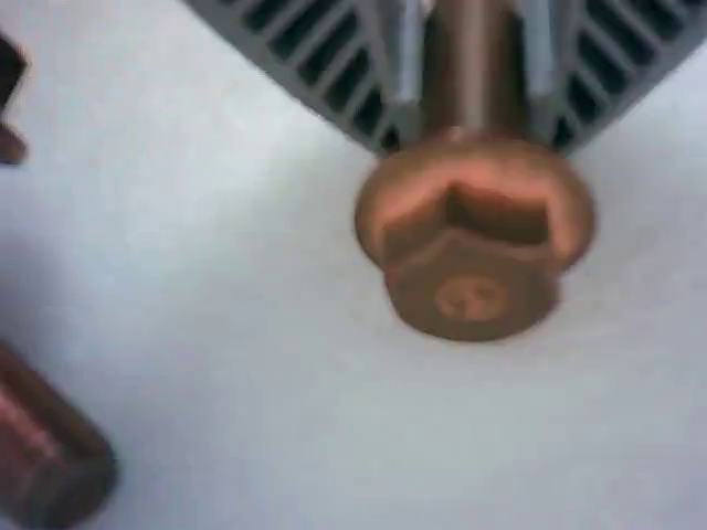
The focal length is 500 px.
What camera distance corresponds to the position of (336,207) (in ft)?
0.354

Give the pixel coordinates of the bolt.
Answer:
(474, 236)
